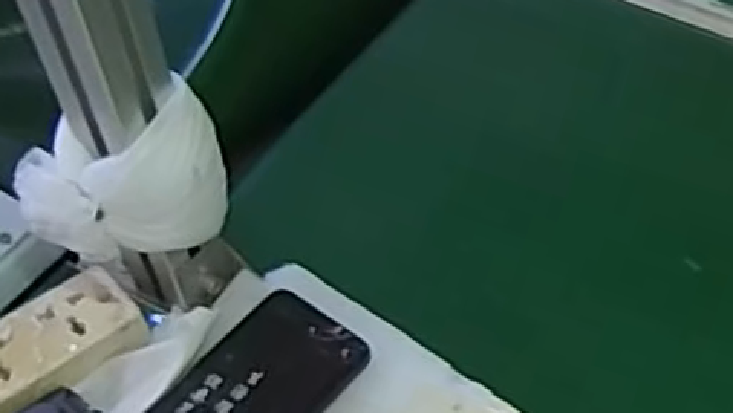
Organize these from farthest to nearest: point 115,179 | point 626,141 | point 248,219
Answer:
point 626,141 → point 248,219 → point 115,179

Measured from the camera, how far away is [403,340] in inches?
22.66

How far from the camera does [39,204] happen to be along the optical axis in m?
0.52

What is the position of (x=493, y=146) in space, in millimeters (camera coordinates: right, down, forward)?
(104, -49, 786)

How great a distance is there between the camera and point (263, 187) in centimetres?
72.1

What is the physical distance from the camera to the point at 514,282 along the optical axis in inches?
31.20

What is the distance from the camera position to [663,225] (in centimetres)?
78.9

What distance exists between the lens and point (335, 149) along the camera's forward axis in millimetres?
744

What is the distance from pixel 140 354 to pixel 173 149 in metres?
0.14

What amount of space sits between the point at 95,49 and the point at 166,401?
0.20 meters

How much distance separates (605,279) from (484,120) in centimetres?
17.0

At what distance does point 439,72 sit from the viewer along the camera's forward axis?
0.78 metres

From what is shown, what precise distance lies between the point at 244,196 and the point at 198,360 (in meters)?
0.17

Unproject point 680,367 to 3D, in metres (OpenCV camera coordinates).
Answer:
(0.196, 0.101, 0.584)

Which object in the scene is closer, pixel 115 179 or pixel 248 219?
pixel 115 179

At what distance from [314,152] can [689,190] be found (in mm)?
312

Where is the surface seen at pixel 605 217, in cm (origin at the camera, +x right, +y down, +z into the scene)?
(20.0, 0.9, 79.4)

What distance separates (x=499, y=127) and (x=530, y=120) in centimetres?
2.7

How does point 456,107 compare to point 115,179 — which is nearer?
point 115,179

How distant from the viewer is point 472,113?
78.2cm

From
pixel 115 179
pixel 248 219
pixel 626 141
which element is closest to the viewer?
pixel 115 179

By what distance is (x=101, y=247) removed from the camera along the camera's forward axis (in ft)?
1.70
